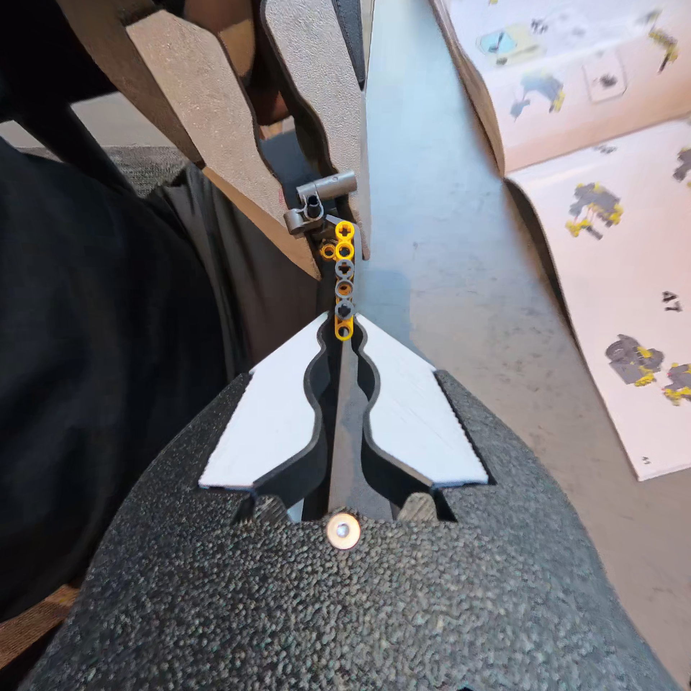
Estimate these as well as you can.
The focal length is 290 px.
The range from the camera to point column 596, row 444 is 6.0 inches.
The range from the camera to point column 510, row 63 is 6.6 inches.
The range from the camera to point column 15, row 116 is 10.8 inches.
